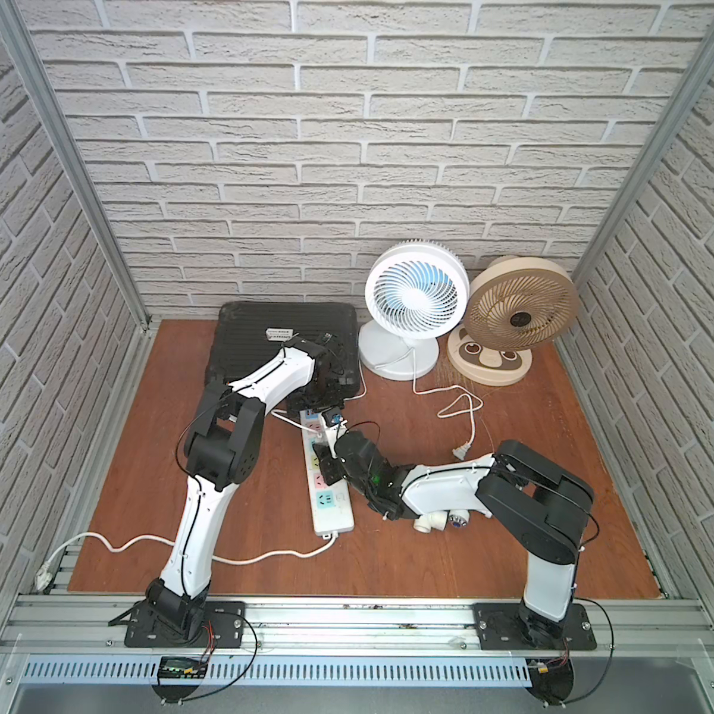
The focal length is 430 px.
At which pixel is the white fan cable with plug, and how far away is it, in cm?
(462, 454), 94.3 cm
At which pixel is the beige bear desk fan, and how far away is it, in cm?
(517, 306), 92.0 cm
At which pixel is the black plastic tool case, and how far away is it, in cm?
(246, 333), 108.8 cm
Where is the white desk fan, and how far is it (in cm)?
(415, 301), 93.8 cm
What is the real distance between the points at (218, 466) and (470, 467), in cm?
34.3
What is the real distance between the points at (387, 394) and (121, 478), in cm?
63.7
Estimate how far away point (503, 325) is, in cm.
95.9
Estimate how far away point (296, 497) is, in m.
0.906
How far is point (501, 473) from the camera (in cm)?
54.5
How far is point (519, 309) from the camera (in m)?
0.923
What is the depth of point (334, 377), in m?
1.015
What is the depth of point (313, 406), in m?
0.921
